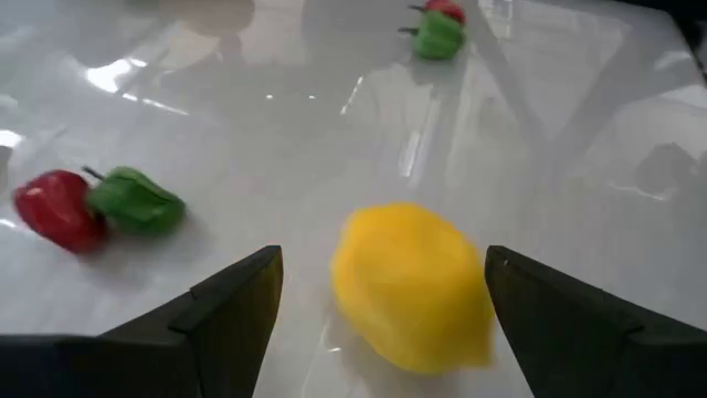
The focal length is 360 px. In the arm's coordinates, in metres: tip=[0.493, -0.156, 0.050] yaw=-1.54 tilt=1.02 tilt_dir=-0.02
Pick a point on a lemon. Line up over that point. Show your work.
Lemon: pixel (411, 284)
Spot straight below the gripper: (383, 280)
Error right in the picture ≈ 0.008 m
Error up in the picture ≈ -0.003 m
Picture right, in the arm's axes = (cos(yaw), sin(yaw)) = (cos(-1.54), sin(-1.54)) = (0.031, -1.000)
Picture up, in the arm's axes = (-sin(yaw), cos(yaw)) = (1.000, 0.031)
Move = error right · picture right + error up · picture up = 0.008 · (0.031, -1.000) + (-0.003) · (1.000, 0.031) = (-0.003, -0.008) m
New position = tip + move = (0.493, -0.156) + (-0.003, -0.008) = (0.490, -0.164) m
Distance to move = √((-0.003)² + (-0.008)²) = 0.009 m
Lined up before moving (within 0.02 m)? 0.009 < 0.02, so yes
